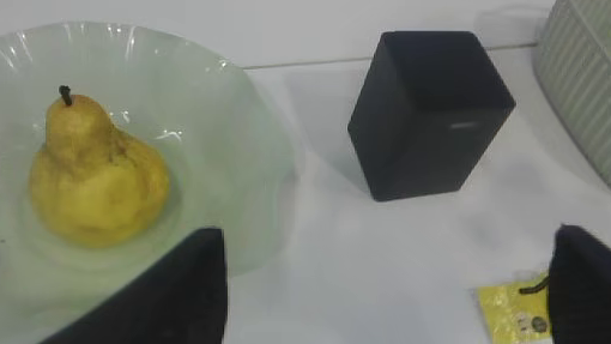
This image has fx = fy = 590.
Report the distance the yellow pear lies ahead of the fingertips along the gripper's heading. 7.0 inches.
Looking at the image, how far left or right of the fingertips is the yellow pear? 5.9 inches left.
